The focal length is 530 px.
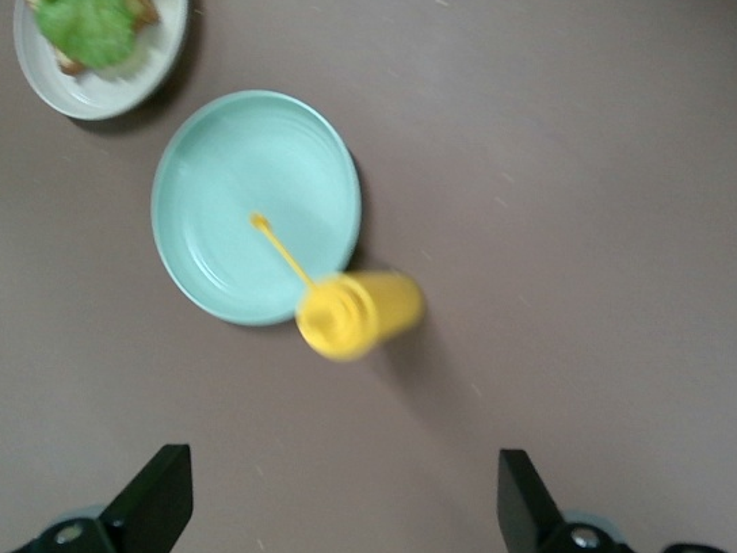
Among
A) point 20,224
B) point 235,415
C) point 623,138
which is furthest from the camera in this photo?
point 20,224

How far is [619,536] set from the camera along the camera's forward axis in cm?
38.6

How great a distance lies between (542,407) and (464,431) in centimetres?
6.5

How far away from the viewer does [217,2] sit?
19.24 inches

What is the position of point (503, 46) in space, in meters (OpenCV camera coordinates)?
(0.107, -0.182, 0.408)

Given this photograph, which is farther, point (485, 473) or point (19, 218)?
point (19, 218)

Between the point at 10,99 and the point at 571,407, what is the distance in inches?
25.10

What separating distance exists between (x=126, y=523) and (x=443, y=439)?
1.124 ft

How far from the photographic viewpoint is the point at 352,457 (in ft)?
1.485

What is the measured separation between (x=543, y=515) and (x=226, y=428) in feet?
1.394

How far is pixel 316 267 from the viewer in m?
0.447

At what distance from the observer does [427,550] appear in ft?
1.421

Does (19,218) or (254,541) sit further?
(19,218)

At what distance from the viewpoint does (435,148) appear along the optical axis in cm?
42.7

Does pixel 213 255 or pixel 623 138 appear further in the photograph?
pixel 213 255

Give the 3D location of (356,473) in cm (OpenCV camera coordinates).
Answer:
(-1.0, 16.9, 45.2)

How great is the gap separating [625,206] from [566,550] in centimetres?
33.9

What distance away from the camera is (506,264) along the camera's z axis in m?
0.410

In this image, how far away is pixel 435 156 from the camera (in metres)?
0.427

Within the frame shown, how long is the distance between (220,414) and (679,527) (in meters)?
0.388

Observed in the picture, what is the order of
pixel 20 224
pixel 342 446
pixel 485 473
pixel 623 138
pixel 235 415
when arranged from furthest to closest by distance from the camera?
1. pixel 20 224
2. pixel 235 415
3. pixel 342 446
4. pixel 485 473
5. pixel 623 138

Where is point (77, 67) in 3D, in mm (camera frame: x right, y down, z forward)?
(-286, -206, 518)

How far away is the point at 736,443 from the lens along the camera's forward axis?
362 millimetres
